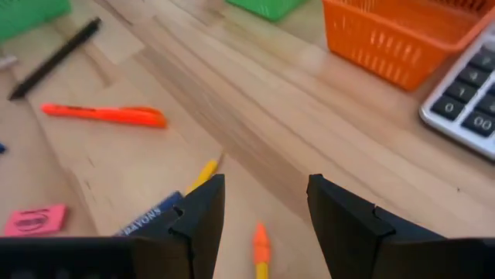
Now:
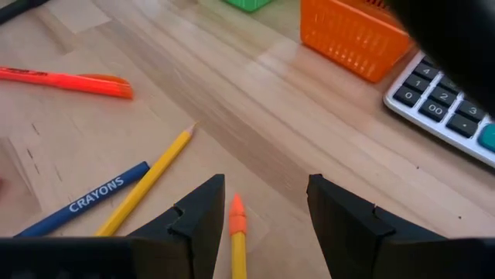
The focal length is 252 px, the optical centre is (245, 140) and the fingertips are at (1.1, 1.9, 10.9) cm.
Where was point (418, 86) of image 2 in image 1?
[461, 95]
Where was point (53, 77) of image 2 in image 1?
[101, 112]
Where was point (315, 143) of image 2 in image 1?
[341, 165]
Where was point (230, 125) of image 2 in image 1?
[255, 150]
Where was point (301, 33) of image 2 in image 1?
[327, 41]
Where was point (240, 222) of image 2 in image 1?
[264, 253]
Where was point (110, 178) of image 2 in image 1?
[150, 208]
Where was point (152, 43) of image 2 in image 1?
[181, 67]
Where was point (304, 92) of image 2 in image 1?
[331, 108]
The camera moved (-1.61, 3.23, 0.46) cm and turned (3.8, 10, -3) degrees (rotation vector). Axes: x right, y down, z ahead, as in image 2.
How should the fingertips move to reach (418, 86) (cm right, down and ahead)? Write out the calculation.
Same point in image 1: (461, 95)
Lens distortion: small
With the camera's turn undone = (461, 95) rotated by (-3.8, -10, 3) degrees = (394, 125)
Shift in y = 125 - 86 = 39 px
Pixels from centre = 125 - 140 = -15 px
Depth = (focal length * move down - pixels from centre * move ahead) / shift = (252 * 3.23 - (-15) * 0.46) / 39 = (813.96 - (-6.9)) / 39 = 820.86 / 39 = 21.0 cm
Right of the camera = (x - centre x) * depth / focal length = (418 - 245) * 21.0 / 252 = 14.4 cm
Down from the camera = (y - centre y) * depth / focal length = (86 - 140) * 21.0 / 252 = -4.5 cm
Offset = (right, down, depth) - fingertips = (14.4, -4.5, 21.0) - (1.1, 1.9, 10.9) = (13.3, -6.4, 10.1) cm
Between the fingers? no
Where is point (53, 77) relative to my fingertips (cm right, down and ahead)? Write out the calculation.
Same point in image 1: (101, 112)
Lens distortion: small
With the camera's turn undone = (101, 112) rotated by (-3.8, -10, 3) degrees = (38, 117)
Shift in y = 117 - 77 = 40 px
Pixels from centre = 117 - 140 = -23 px
Depth = (focal length * move down - pixels from centre * move ahead) / shift = (252 * 3.23 - (-23) * 0.46) / 40 = (813.96 - (-10.58)) / 40 = 824.54 / 40 = 20.6 cm
Right of the camera ~ -15.9 cm
Down from the camera ~ -5.3 cm
Offset = (right, down, depth) - fingertips = (-15.9, -5.3, 20.6) - (1.1, 1.9, 10.9) = (-17.0, -7.2, 9.7) cm
Between the fingers? no
